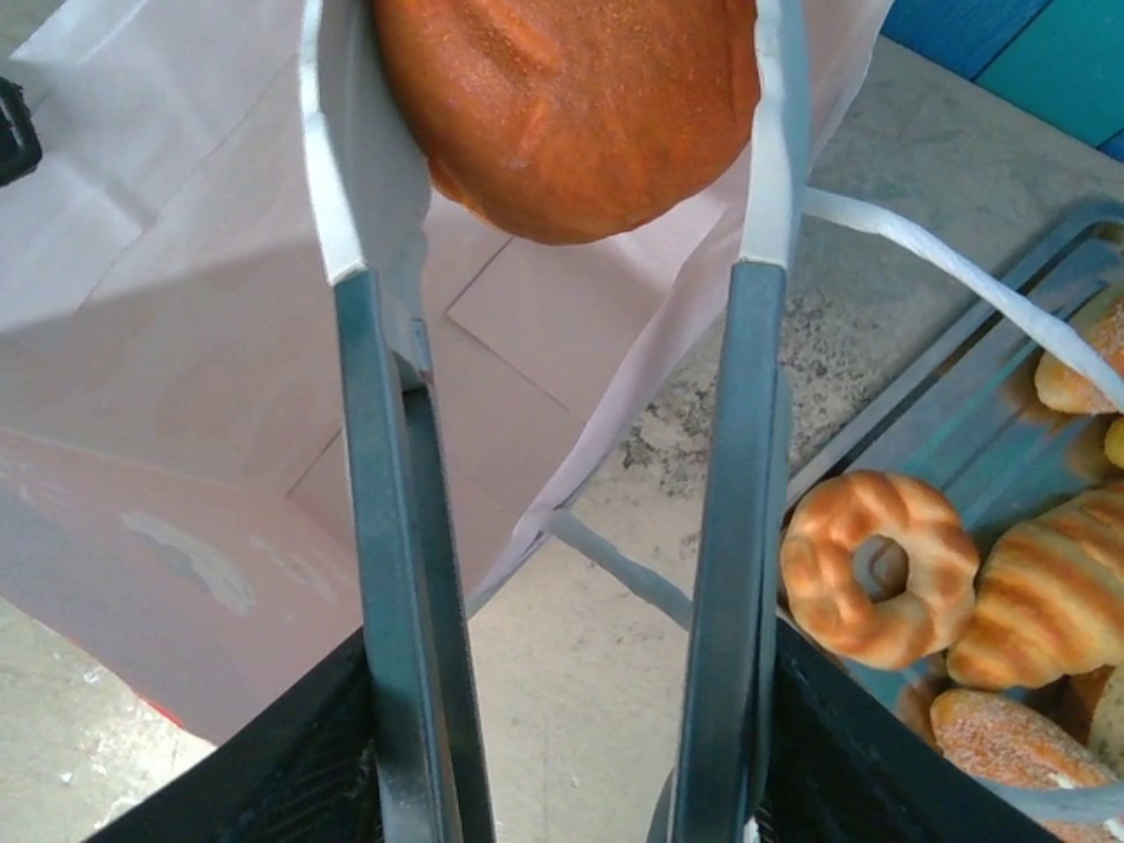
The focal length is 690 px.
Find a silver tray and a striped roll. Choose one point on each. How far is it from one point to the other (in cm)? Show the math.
Silver tray: at (958, 422), depth ≈ 40.3 cm
Striped roll: at (1054, 608), depth ≈ 34.3 cm
Difference across the image ≈ 9.5 cm
Depth difference = 40.3 - 34.3 = 6.0 cm
Total distance = √(difference across the image² + depth difference²) = √(9.5² + 6.0²) = 11.2 cm
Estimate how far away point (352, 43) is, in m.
0.109
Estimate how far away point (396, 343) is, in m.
0.089
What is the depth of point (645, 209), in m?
0.125
